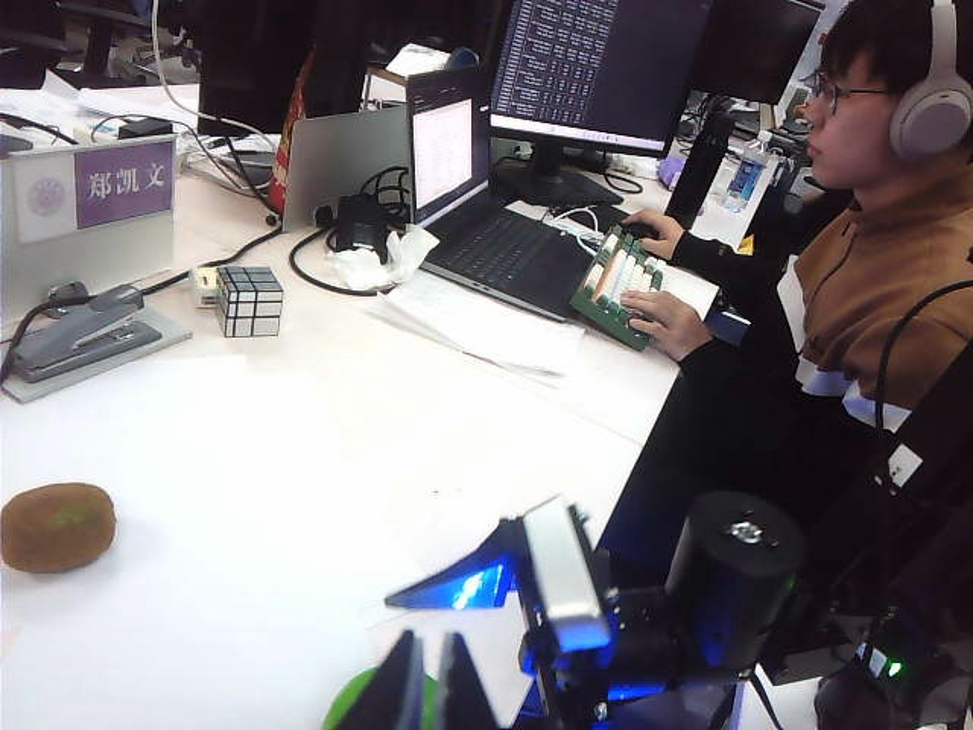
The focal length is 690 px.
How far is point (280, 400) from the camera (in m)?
0.692
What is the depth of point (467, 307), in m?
0.970
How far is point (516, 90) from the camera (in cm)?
133.1
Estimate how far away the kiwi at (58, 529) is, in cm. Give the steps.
Physical size ≈ 5.9 cm
Endpoints: (58, 484), (58, 572)
Size in the image = 572 − 484 = 88 px
Distance from the camera = focal length × physical size / size in the image = 690 × 5.9 / 88 = 46.3 cm
